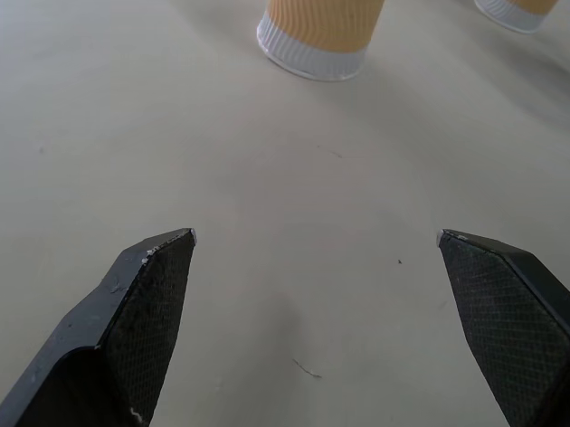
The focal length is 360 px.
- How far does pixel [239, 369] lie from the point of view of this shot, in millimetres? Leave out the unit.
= 115
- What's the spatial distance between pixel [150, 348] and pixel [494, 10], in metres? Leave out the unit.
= 0.409
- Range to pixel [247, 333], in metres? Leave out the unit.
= 0.123
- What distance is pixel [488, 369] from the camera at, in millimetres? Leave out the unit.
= 76
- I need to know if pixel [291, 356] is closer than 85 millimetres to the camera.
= No
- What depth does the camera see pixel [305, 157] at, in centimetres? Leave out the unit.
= 18.0
